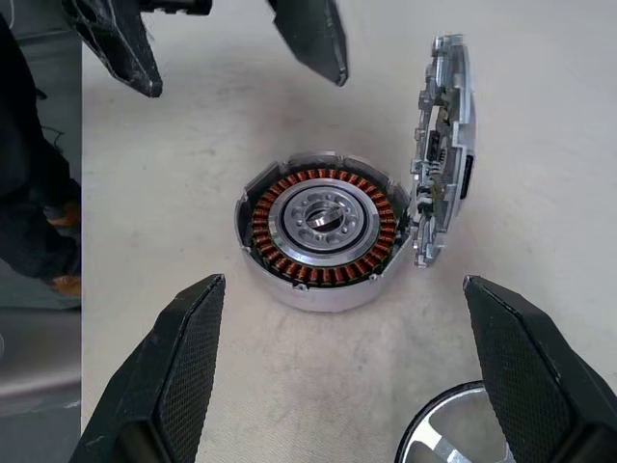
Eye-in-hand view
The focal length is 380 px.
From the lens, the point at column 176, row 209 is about 9.4in away.
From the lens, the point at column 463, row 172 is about 4.8in away.
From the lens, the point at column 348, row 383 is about 6.9in away.
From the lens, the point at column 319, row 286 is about 7.0in away.
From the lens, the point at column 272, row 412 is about 6.6in away.
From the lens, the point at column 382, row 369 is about 7.0in away.
